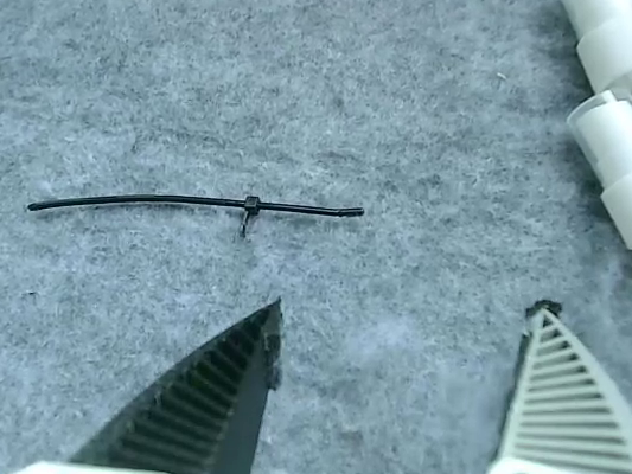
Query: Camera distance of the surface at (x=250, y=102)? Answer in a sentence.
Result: The surface at (x=250, y=102) is at a depth of 179 millimetres.
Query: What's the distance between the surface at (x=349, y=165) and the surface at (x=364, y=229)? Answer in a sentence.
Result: Between the surface at (x=349, y=165) and the surface at (x=364, y=229), the distance is 22 millimetres.
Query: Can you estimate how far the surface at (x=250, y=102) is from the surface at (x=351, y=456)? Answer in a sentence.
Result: A string stretched from the surface at (x=351, y=456) to the surface at (x=250, y=102) would measure 114 millimetres.
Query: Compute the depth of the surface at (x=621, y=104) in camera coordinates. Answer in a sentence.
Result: The depth of the surface at (x=621, y=104) is 149 millimetres.
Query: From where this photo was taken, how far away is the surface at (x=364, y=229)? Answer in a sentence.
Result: The distance from the camera to the surface at (x=364, y=229) is 163 millimetres.
